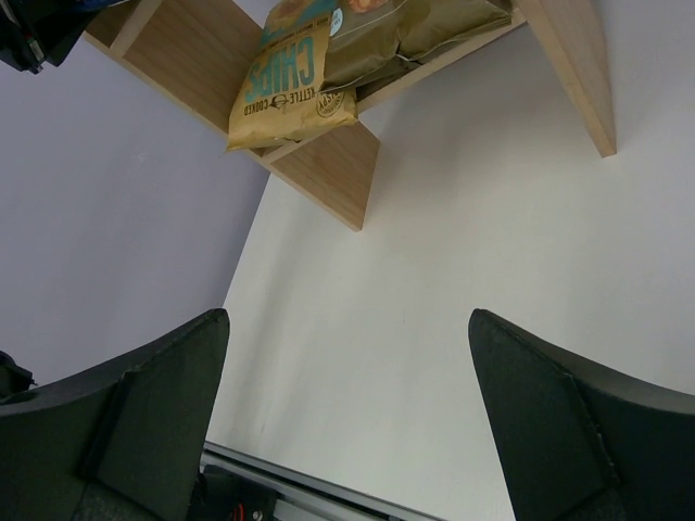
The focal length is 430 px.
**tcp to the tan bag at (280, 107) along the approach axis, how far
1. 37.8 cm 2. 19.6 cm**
1

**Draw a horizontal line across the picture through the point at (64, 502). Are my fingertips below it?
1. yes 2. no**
2

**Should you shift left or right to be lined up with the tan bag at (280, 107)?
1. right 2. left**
2

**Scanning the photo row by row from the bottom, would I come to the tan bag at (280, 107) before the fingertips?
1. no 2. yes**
1

